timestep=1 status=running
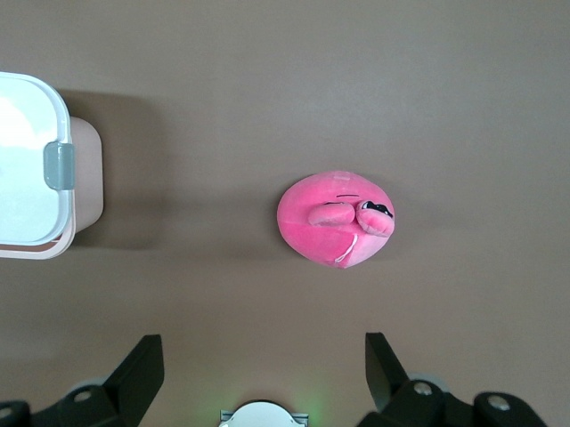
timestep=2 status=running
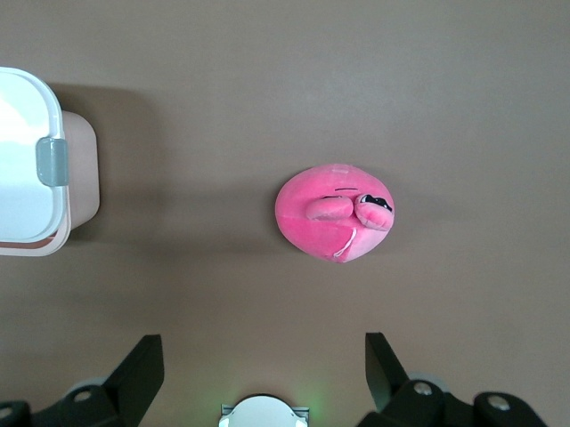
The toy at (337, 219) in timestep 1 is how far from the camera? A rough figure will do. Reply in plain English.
Roughly 444 millimeters from the viewpoint.

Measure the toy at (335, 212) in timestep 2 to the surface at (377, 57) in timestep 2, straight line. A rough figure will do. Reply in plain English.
~304 millimeters

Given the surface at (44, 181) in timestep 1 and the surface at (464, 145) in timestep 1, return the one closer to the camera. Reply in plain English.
The surface at (44, 181) in timestep 1, I think.

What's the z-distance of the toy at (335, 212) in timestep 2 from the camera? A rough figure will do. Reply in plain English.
Roughly 435 millimeters from the viewpoint.

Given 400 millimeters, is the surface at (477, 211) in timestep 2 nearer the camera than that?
nope

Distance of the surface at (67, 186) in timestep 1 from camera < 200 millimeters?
nope

